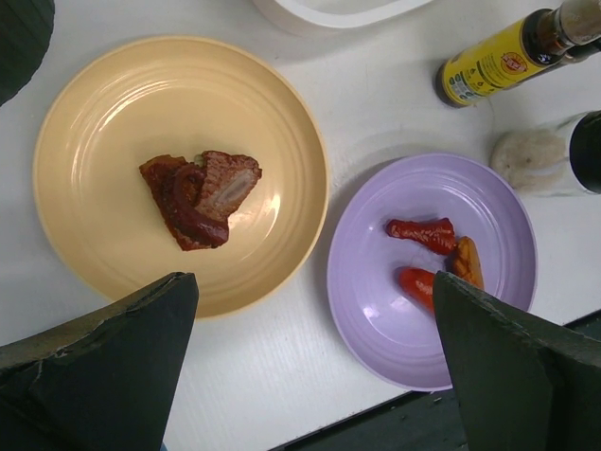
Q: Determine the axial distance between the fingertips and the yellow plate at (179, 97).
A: 18.8 cm
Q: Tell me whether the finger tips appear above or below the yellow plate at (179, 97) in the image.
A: Below
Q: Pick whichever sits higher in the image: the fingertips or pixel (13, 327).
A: The fingertips
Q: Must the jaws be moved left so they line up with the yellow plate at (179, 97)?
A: Yes
